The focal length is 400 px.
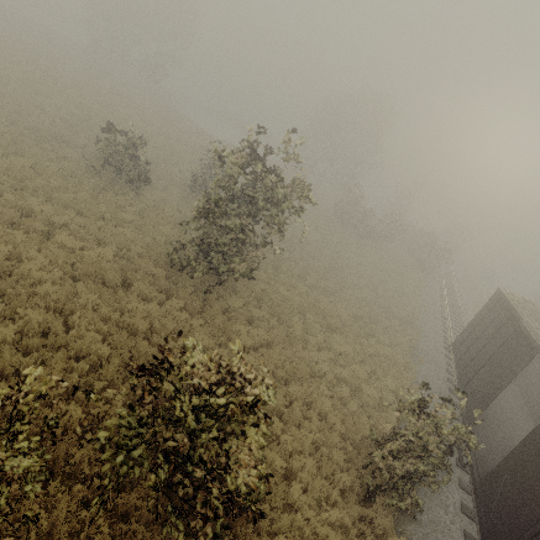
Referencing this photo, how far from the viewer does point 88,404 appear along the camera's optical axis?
29.1 ft

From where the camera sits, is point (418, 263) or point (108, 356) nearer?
point (108, 356)

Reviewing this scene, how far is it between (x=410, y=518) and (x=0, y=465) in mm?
10134

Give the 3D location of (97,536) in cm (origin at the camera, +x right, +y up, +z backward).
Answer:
(-298, -456, -699)

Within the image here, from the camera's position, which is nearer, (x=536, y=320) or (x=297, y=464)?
(x=297, y=464)

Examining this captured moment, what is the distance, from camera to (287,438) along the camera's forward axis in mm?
10918

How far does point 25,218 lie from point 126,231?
3550 millimetres

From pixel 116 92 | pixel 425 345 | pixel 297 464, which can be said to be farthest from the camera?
pixel 116 92

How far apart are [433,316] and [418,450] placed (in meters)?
19.8

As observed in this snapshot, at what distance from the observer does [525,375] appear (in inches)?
774

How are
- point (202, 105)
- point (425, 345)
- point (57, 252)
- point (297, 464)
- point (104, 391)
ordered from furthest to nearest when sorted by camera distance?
point (202, 105)
point (425, 345)
point (57, 252)
point (297, 464)
point (104, 391)

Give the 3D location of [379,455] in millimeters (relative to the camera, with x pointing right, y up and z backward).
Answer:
(2930, -4917, -10906)

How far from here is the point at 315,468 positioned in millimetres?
10737

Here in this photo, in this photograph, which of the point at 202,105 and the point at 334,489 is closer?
the point at 334,489

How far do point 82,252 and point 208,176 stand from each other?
499 inches

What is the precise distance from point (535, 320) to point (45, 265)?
17234mm

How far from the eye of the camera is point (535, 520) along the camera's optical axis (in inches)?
331

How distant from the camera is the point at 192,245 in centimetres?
1365

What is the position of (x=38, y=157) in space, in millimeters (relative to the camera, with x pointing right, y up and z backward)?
(-10913, 5340, -18189)
